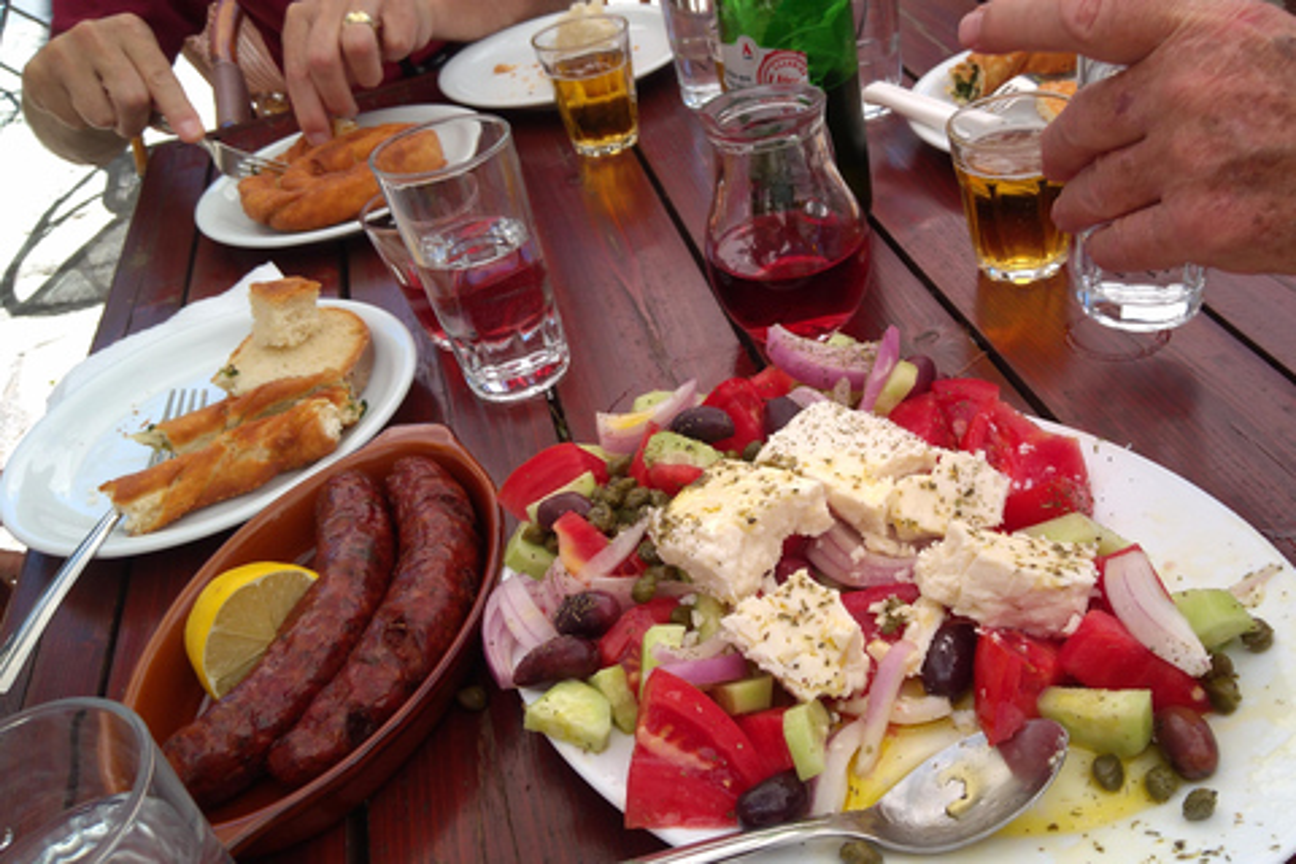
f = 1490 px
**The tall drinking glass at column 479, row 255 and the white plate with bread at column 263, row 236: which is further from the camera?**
The white plate with bread

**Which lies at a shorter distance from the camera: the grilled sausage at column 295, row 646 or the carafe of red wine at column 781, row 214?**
The grilled sausage

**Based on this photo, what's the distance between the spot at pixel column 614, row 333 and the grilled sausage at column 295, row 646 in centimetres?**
Approximately 25.4 centimetres

